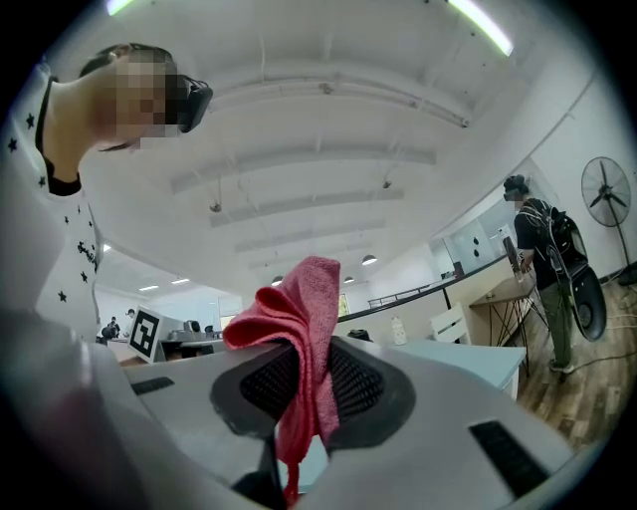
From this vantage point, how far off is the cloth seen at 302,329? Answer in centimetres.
Roughly 9.5 cm.
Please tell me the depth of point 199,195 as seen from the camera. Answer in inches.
Its depth is about 93.9 in.
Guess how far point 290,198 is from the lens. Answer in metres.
It's 3.371 m away.
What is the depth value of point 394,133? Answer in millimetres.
Point 394,133 sits about 2094 mm away.
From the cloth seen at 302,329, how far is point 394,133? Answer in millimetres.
About 3405 mm apart.
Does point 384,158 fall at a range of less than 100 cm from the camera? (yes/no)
No.
